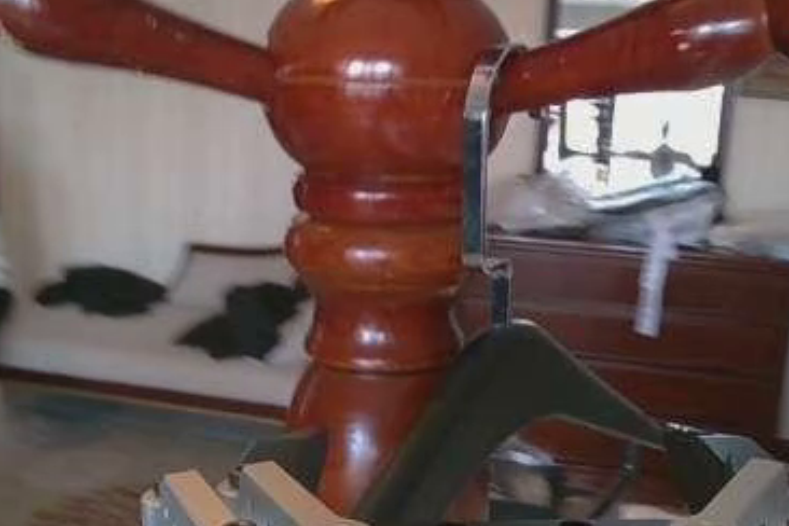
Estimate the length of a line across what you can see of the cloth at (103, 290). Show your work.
True span ≈ 44.3 cm
Edges: (54, 282), (160, 300)
Span in pixels = √((160 - 54)² + (300 - 282)²) = 108 px
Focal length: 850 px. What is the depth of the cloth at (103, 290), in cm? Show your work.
Distance from the camera = focal length × true span / span in pixels = 850 × 44.3 / 108 = 348.7 cm
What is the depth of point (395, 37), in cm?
26.7
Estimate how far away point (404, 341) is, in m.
0.293
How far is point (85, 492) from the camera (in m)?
2.737
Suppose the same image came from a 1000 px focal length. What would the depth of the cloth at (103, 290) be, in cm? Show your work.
Distance from the camera = focal length × true span / span in pixels = 1000 × 44.3 / 108 = 410.2 cm
